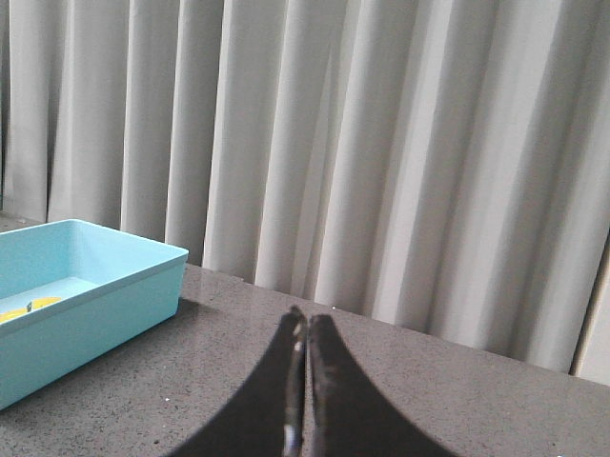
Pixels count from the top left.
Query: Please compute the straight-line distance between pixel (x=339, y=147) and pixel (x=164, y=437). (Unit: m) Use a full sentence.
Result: A string stretched from pixel (x=339, y=147) to pixel (x=164, y=437) would measure 0.491m.
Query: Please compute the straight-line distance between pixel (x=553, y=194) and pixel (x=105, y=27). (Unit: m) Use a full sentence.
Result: A string stretched from pixel (x=553, y=194) to pixel (x=105, y=27) would measure 0.862m.
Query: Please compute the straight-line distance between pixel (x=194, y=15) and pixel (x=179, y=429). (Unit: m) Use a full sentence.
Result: A string stretched from pixel (x=194, y=15) to pixel (x=179, y=429) would measure 0.669m.
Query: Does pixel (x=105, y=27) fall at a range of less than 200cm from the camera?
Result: yep
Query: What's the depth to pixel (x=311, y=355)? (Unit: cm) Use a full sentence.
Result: Pixel (x=311, y=355) lies at roughly 9.2cm from the camera.
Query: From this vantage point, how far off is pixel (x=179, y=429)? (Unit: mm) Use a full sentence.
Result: The depth of pixel (x=179, y=429) is 478mm.
